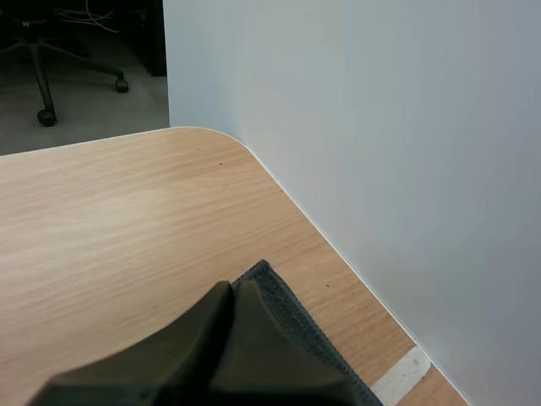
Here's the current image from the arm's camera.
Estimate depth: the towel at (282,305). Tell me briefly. About 14.6 centimetres from the camera.
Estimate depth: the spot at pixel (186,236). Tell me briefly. About 18.2 centimetres from the camera.
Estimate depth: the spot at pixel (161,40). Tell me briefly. About 152.5 centimetres from the camera.
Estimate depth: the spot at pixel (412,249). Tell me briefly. About 15.0 centimetres from the camera.
